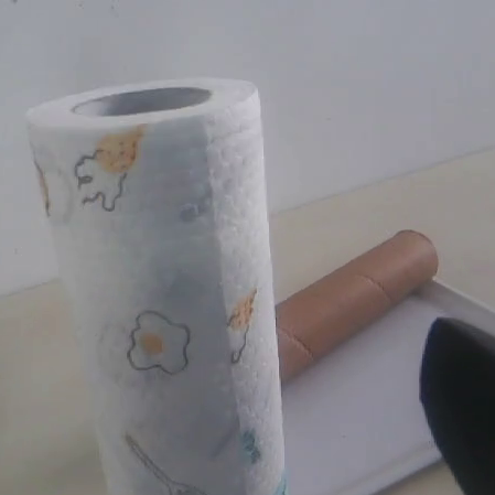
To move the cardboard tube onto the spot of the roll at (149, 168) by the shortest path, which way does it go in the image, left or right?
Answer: left
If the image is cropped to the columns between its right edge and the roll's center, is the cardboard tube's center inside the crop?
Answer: yes
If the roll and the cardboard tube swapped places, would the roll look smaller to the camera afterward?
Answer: yes
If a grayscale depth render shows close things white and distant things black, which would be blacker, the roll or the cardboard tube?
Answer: the cardboard tube
